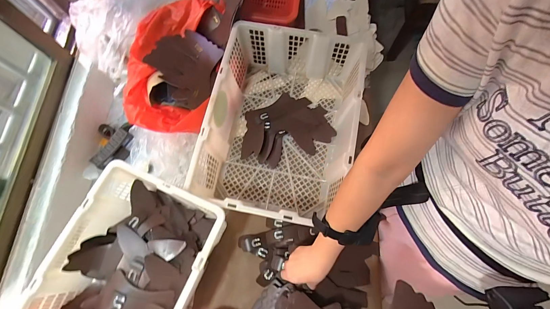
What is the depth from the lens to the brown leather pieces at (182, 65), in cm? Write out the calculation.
Opposite edges: (142, 59), (221, 59)
Physical span parallel to the image plane ≈ 22.1 cm
Span in the image = 221 − 142 = 79 px
Focal length ≈ 260 px
Depth = focal length × physical span / span in the image = 260 × 22.1 / 79 = 72.7 cm
